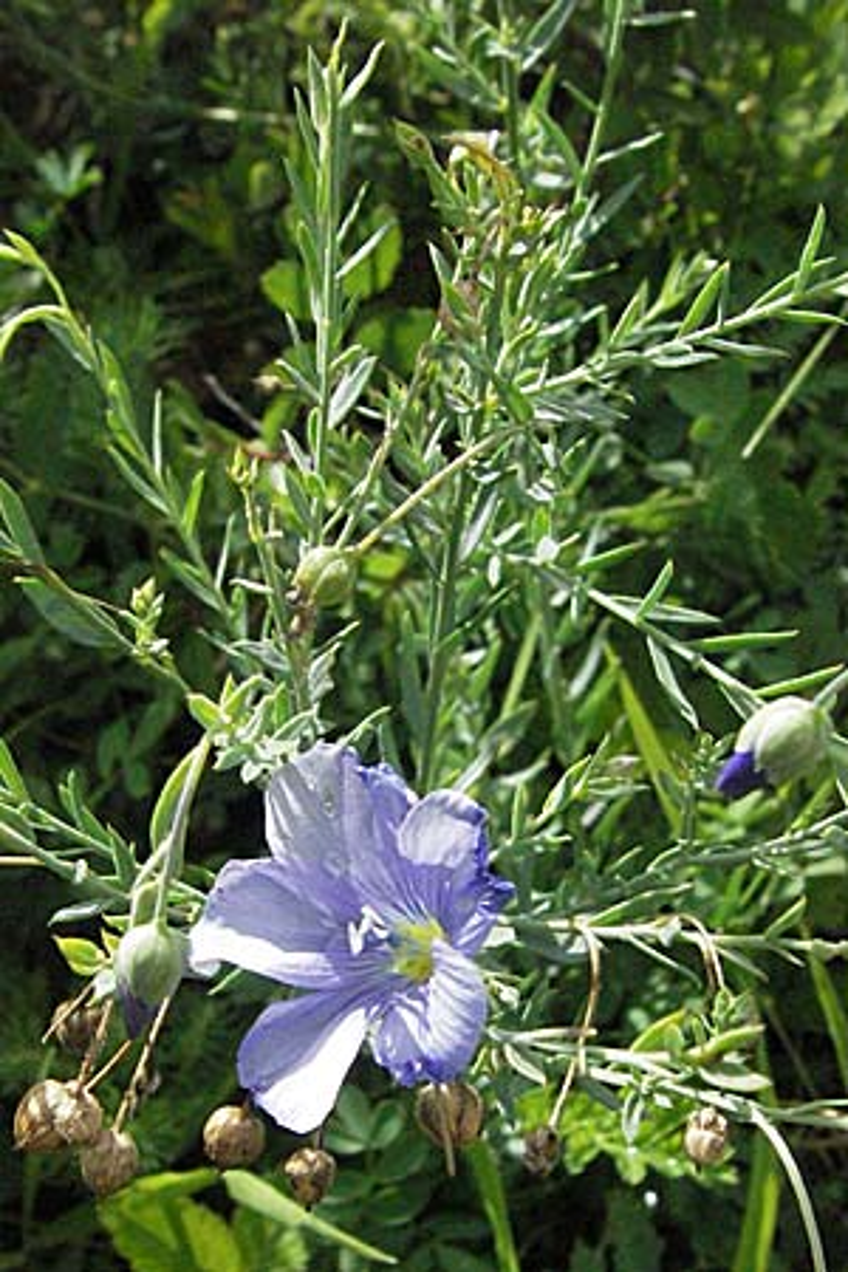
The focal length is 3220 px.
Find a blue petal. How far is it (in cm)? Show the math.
Position in the image: (337, 826)
Opposite edges: (318, 744), (357, 917)
Size in the image = √((357 − 318)² + (917 − 744)²) = 177 px
Physical size ≈ 1.4 cm
Depth = focal length × physical size ÷ size in the image = 3220 × 1.4 ÷ 177 = 25.5 cm
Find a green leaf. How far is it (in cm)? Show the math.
Position in the image: (292, 1214)
Opposite edges: (224, 1177), (394, 1262)
Size in the image = √((394 − 224)² + (1262 − 1177)²) = 190 px
Physical size ≈ 1.8 cm
Depth = focal length × physical size ÷ size in the image = 3220 × 1.8 ÷ 190 = 30.5 cm
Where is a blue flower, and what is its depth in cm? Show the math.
Position in the image: (357, 931)
Opposite edges: (312, 1129), (383, 764)
Size in the image = √((383 − 312)² + (1129 − 764)²) = 372 px
Physical size ≈ 3.0 cm
Depth = focal length × physical size ÷ size in the image = 3220 × 3.0 ÷ 372 = 26.0 cm
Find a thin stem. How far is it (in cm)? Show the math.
Position in the image: (583, 1024)
Opposite edges: (558, 1129), (597, 942)
Size in the image = √((597 − 558)² + (1129 − 942)²) = 191 px
Physical size ≈ 1.6 cm
Depth = focal length × physical size ÷ size in the image = 3220 × 1.6 ÷ 191 = 27.0 cm
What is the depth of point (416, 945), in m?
0.26
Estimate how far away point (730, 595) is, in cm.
38.2
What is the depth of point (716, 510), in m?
0.37
